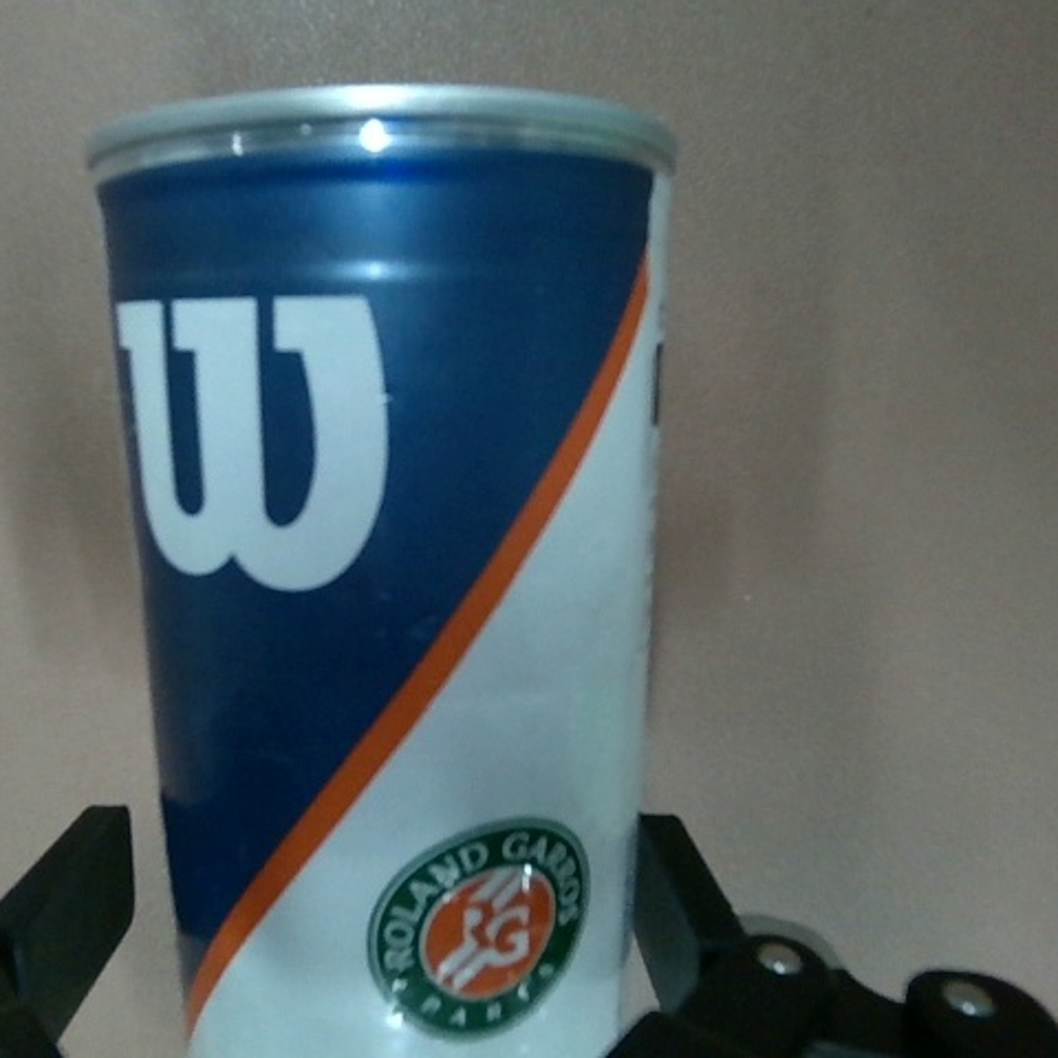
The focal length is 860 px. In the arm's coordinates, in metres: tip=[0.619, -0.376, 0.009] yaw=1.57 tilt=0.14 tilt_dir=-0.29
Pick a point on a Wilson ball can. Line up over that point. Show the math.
Wilson ball can: pixel (389, 549)
Going straight down, the gripper lands at: (393, 811)
Offset right in the image: about 0.010 m
Offset up in the image: about 0.076 m
Image right, in the arm's axes = (cos(yaw), sin(yaw)) = (cos(1.57), sin(1.57)) = (0.001, 1.000)
Image up, in the arm's axes = (-sin(yaw), cos(yaw)) = (-1.000, 0.001)
Move = offset right * image right + offset up * image up = 0.010 * (0.001, 1.000) + 0.076 * (-1.000, 0.001) = (-0.076, 0.010) m
Goal = tip + move = (0.619, -0.376) + (-0.076, 0.010) = (0.543, -0.366) m
Distance to move = sqrt((-0.076)^2 + 0.010^2) = 0.077 m
Already lined up (within 0.02 m)? 0.077 >= 0.02, so no
